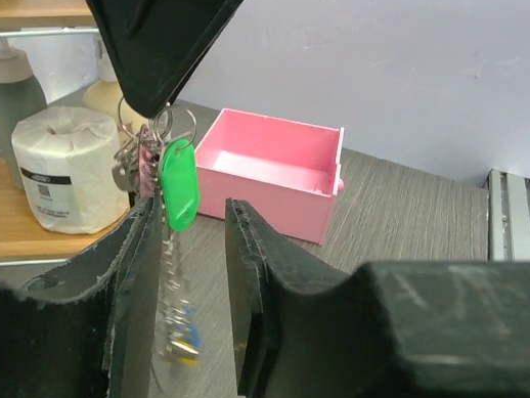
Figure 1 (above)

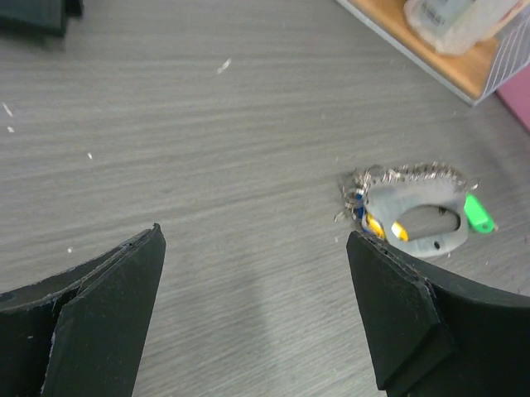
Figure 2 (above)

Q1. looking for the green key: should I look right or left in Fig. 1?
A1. Left

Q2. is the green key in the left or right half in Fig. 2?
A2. Right

